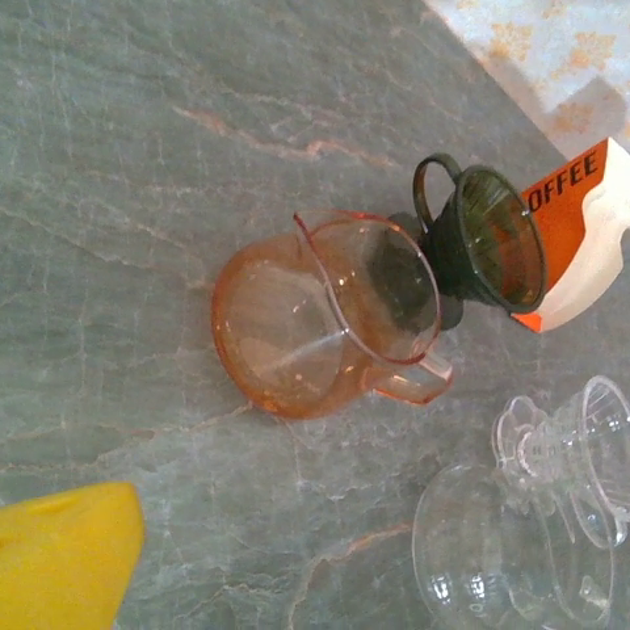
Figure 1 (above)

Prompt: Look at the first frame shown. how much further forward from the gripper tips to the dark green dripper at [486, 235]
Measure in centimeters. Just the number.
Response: 30.7

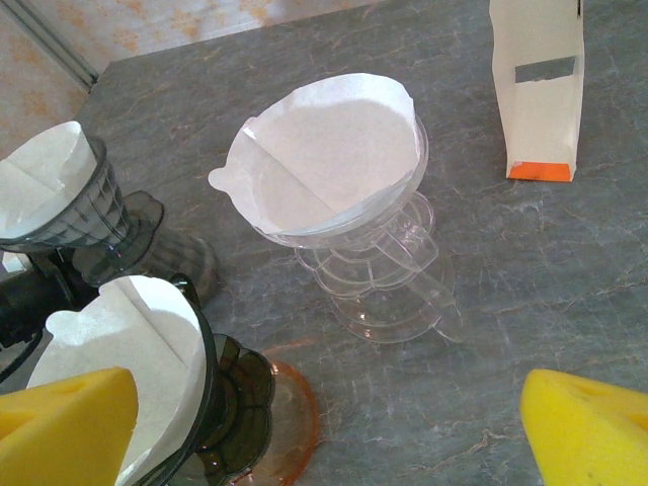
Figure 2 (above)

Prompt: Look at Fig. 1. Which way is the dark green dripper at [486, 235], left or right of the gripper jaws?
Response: right

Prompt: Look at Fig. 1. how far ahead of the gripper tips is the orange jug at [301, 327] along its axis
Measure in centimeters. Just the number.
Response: 16.9

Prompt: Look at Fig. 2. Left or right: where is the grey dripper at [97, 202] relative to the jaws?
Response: left

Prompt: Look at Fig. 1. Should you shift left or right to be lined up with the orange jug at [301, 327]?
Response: left

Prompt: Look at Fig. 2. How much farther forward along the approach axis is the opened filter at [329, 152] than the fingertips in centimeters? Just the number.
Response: 17.3

